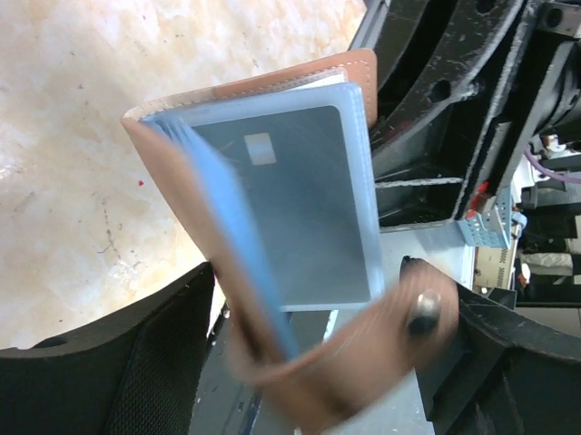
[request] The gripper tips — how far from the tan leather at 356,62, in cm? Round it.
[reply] 7cm
